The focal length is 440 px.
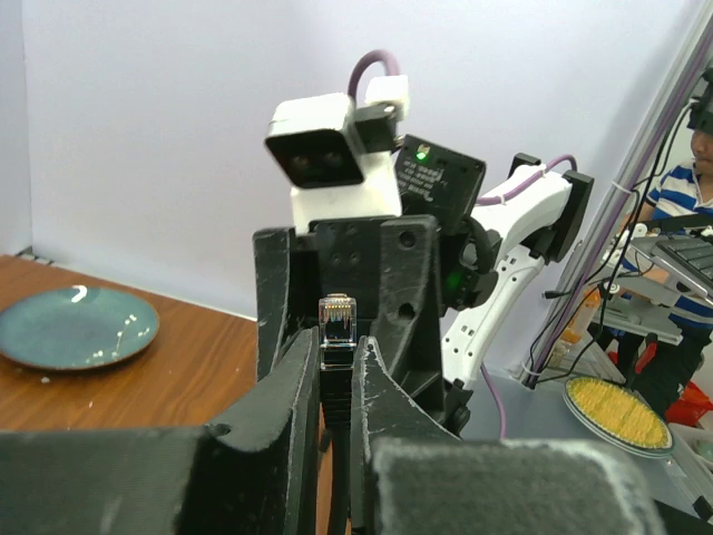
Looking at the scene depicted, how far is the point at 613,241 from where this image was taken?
747 mm

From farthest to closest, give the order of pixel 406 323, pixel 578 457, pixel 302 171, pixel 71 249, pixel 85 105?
pixel 71 249 → pixel 85 105 → pixel 302 171 → pixel 406 323 → pixel 578 457

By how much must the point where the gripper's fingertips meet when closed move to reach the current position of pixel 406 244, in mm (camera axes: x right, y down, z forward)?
(27, -36, 50)

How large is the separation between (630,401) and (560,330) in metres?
0.228

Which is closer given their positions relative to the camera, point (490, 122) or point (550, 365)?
point (490, 122)

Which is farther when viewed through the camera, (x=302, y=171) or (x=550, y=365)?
(x=550, y=365)

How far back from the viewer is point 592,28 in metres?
0.654

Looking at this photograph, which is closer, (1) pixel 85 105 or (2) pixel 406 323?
(2) pixel 406 323

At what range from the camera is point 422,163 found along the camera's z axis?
10.72 inches

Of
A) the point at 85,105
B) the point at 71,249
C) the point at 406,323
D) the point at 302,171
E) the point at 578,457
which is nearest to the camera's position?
the point at 578,457

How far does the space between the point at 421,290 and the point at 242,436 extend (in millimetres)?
132

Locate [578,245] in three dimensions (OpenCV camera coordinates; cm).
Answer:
(38.7, -4.5, 77.7)

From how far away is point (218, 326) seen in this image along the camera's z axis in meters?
0.785

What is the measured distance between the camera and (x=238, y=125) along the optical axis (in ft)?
2.466

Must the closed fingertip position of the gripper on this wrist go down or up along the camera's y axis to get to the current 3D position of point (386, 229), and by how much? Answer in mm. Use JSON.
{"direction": "up", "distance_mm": 44}

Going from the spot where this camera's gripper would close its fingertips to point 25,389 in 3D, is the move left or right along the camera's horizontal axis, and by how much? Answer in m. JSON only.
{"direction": "left", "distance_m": 0.423}

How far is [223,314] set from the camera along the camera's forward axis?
82.0 centimetres

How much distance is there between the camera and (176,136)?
0.766m

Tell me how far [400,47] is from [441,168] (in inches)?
19.90

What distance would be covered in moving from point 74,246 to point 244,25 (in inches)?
21.75

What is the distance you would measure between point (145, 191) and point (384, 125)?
0.743 meters

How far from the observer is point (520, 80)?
691 mm

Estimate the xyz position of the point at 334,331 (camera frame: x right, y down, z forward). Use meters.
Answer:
(-0.009, 0.019, 0.137)

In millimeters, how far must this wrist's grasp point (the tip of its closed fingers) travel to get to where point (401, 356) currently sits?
46

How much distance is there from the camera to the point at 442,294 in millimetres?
334

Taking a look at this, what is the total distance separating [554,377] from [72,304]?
3.007ft

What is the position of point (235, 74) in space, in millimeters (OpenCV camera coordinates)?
(-214, -328, 720)
